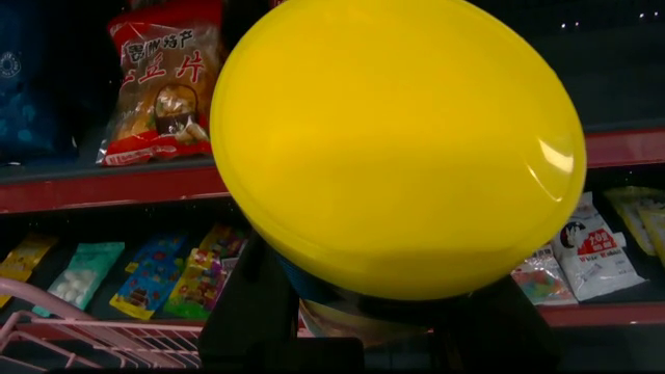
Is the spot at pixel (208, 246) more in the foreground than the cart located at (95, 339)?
No.

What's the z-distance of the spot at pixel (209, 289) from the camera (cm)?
74.3 cm.

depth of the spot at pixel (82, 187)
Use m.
0.454 m.

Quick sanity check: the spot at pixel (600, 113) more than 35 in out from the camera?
No.

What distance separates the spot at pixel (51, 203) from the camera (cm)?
46.7 cm.

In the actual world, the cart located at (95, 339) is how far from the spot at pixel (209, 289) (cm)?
23.2 cm.

